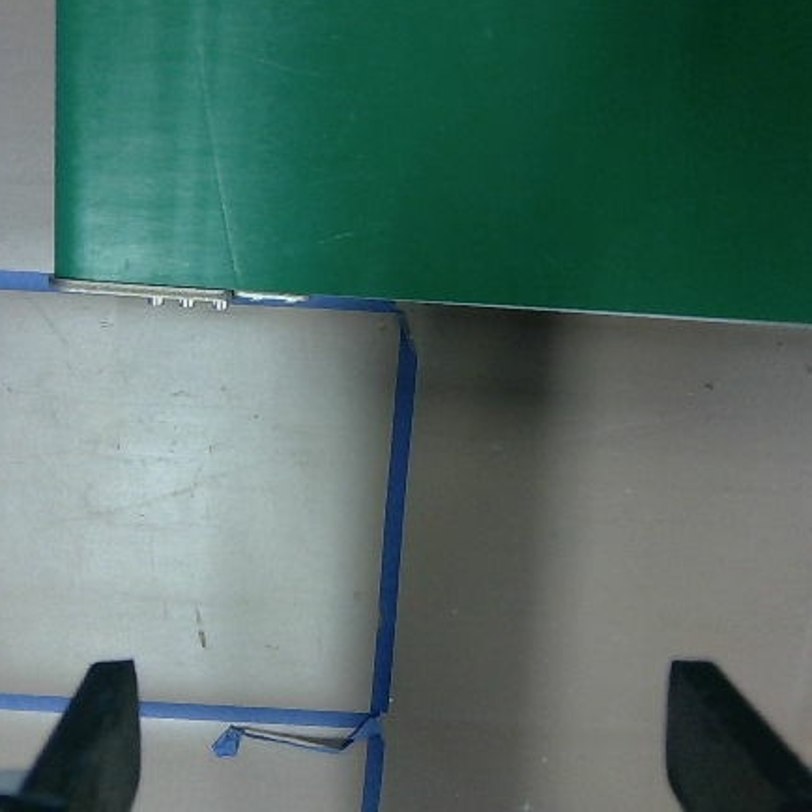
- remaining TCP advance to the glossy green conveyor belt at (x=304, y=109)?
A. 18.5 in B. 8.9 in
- B
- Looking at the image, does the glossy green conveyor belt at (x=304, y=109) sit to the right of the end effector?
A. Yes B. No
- B
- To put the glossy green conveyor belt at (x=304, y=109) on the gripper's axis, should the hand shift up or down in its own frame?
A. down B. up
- B
